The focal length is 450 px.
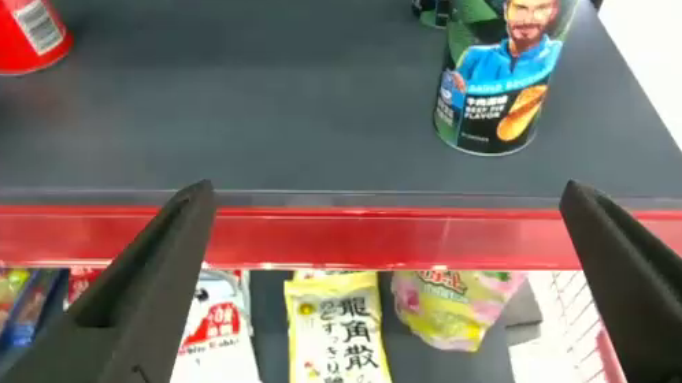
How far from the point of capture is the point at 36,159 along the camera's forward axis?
0.295 m

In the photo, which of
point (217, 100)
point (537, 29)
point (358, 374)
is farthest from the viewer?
point (358, 374)

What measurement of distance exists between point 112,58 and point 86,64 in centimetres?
2.0

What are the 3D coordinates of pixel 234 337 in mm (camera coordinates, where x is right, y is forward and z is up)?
(-141, 588, -195)

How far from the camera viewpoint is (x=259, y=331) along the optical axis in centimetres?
63.8

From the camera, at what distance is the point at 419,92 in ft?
1.093

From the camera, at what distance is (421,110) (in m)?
0.321

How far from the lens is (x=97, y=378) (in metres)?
0.066

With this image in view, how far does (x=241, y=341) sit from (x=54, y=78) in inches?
15.05

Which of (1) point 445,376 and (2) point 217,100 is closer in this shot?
(2) point 217,100

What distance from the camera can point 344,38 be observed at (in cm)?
38.1

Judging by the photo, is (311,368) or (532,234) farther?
(311,368)

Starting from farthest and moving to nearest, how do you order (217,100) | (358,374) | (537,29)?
(358,374) > (217,100) > (537,29)

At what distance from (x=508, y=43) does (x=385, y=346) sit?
1.716ft

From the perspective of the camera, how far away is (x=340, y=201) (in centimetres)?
27.0

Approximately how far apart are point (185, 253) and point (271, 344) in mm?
567

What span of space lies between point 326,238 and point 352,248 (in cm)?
1.8

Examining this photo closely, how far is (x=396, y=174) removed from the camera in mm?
282

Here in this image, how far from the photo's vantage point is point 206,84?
1.132 feet

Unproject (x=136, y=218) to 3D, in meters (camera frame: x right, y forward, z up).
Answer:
(-0.121, 0.265, -0.016)

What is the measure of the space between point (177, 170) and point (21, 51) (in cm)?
17.1

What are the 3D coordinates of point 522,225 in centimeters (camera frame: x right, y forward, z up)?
(11.2, 27.2, -2.1)

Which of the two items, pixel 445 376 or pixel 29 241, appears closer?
pixel 29 241
